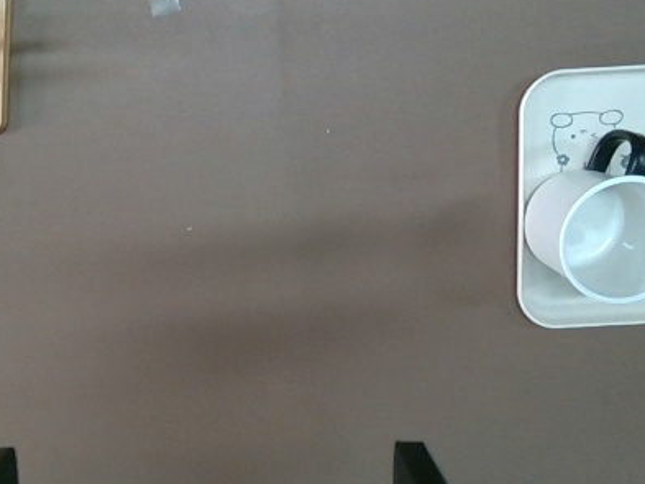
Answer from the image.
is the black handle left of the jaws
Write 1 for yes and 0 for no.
0
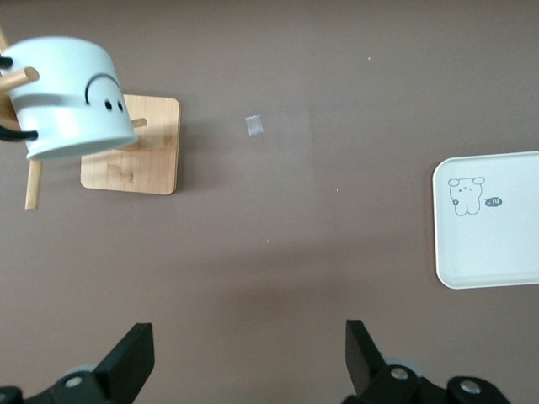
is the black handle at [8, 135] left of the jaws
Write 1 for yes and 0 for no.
1
